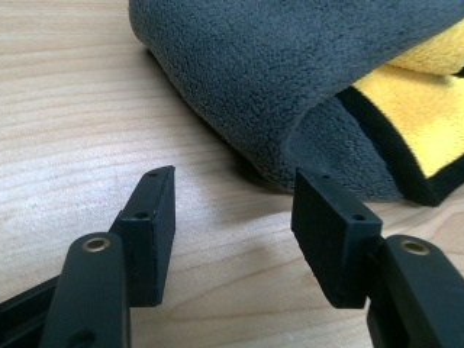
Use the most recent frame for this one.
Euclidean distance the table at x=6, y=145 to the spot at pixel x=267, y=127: 12 centimeters
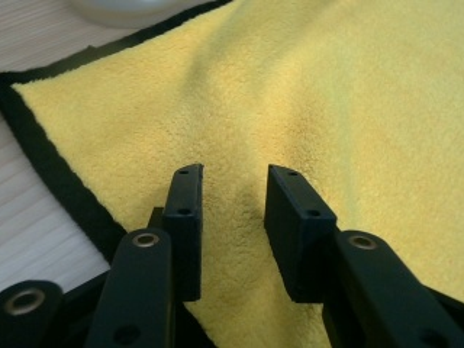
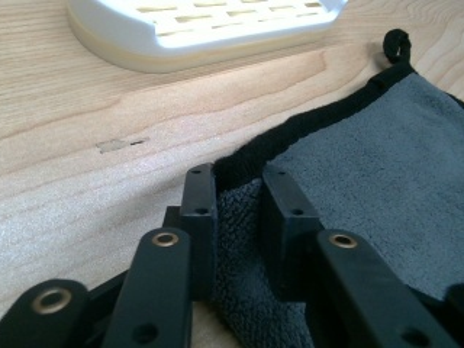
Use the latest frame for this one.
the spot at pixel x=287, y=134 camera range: 14 centimeters
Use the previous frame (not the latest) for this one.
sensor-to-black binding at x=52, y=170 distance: 11 centimeters
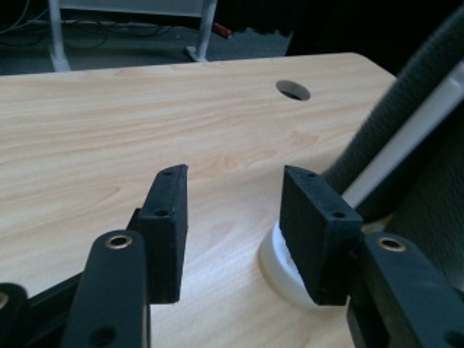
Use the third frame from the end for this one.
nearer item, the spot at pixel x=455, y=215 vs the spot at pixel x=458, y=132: the spot at pixel x=455, y=215
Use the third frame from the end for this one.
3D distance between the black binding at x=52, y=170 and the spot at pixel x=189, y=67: 8 centimeters
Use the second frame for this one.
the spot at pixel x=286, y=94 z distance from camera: 15 centimeters
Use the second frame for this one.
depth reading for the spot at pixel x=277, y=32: 17 centimeters
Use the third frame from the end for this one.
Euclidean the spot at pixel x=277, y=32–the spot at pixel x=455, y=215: 12 centimeters
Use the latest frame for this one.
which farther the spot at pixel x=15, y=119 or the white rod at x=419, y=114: the spot at pixel x=15, y=119
